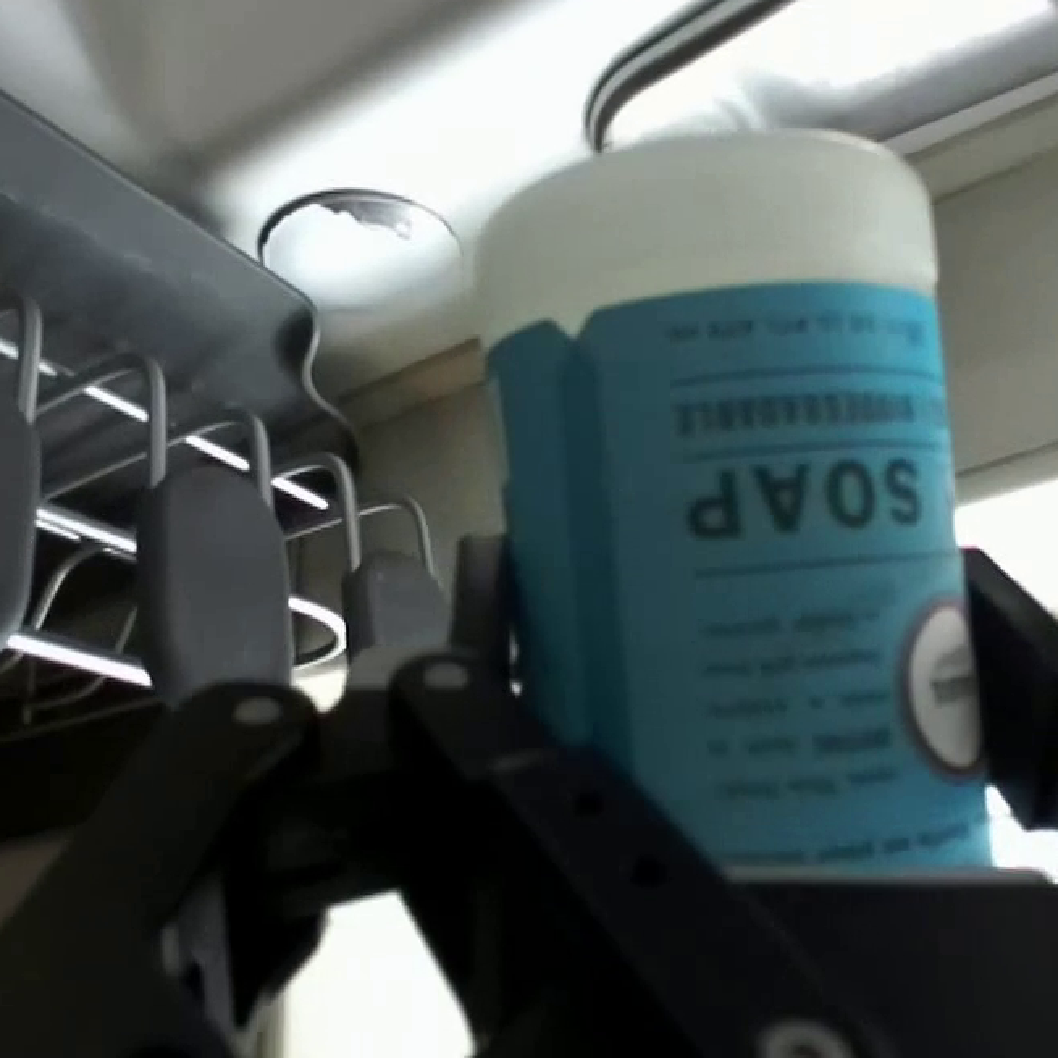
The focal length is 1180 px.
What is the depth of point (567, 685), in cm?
13.9
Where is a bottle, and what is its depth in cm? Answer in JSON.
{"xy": [747, 443], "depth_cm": 13.4}
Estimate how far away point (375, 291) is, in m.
0.327
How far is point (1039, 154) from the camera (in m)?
0.286
